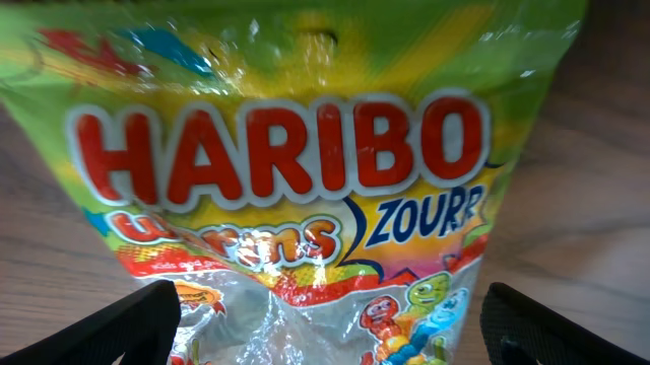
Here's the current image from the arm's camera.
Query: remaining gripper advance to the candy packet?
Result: Around 1.1 centimeters forward.
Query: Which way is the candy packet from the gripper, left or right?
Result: Left, no doubt.
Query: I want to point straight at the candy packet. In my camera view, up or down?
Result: Go up to aim at the candy packet.
